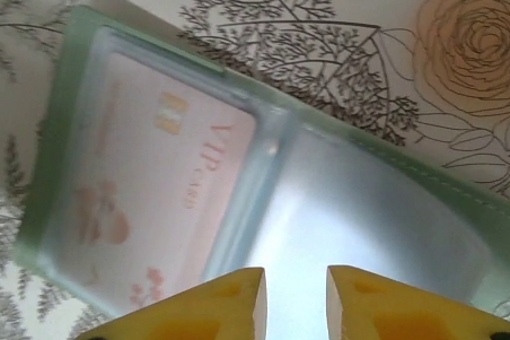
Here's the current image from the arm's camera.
1. How far left or right of the fingertips is the pinkish VIP credit card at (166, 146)?
(A) left by 1.6 inches
(B) right by 1.6 inches
A
2. How much farther forward along the gripper's axis is the pinkish VIP credit card than the fingertips?
(A) 1.6 inches
(B) 2.3 inches
(C) 3.3 inches
(D) 1.1 inches
B
